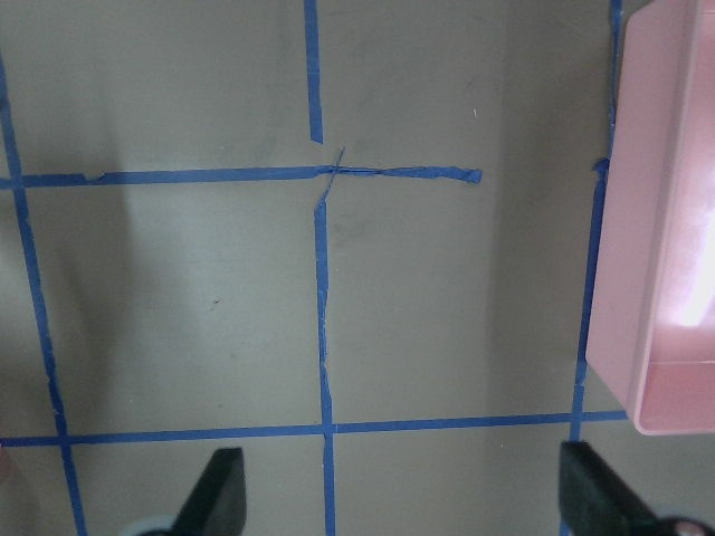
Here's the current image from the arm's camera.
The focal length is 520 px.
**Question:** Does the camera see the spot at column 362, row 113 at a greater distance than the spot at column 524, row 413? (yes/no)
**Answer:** No

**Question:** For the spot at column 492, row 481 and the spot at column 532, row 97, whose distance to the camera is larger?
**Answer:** The spot at column 492, row 481 is farther.

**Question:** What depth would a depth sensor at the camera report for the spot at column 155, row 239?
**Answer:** Looks like 0.44 m.

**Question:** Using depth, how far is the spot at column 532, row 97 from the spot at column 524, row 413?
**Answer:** 0.29 m or so.

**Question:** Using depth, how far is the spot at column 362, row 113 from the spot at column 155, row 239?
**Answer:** About 0.20 m apart.

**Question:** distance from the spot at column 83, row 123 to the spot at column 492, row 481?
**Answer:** ~0.49 m

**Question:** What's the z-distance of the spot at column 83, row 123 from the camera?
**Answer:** Its depth is about 0.41 m.

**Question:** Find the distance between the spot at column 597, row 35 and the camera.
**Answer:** Depth: 0.41 m.

